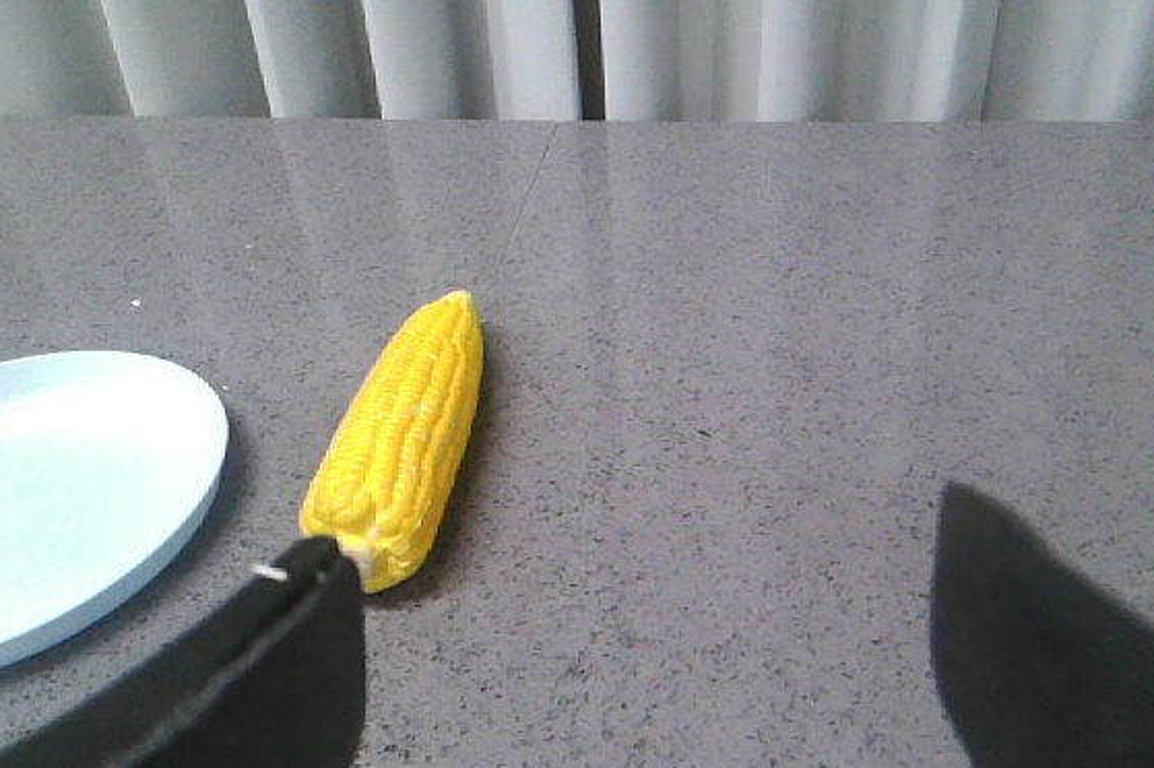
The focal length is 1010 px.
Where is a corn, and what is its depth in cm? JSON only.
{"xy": [380, 490], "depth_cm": 35.8}
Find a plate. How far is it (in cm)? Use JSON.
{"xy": [100, 440], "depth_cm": 45.2}
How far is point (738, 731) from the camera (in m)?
0.325
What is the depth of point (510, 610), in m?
0.369
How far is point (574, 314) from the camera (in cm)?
53.4
